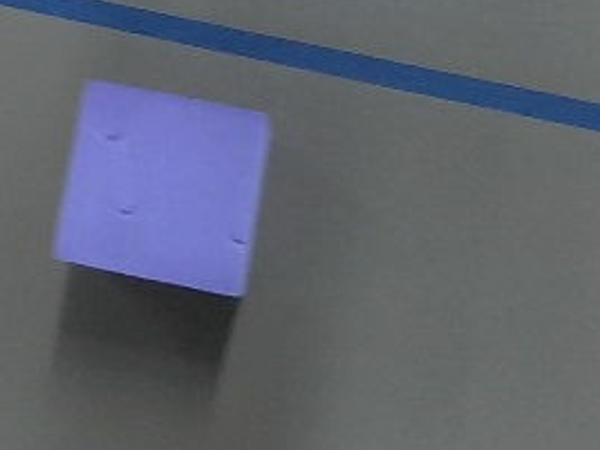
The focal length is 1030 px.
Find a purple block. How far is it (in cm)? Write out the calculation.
Location: (169, 166)
Edges: (70, 170), (259, 206)
Size in pixels = √((259 - 70)² + (206 - 170)²) = 192 px
Actual size ≈ 6.3 cm
Depth = focal length · actual size / size in pixels = 1030 · 6.3 / 192 = 33.8 cm
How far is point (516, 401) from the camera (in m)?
0.377
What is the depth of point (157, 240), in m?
0.336
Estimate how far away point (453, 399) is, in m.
0.379
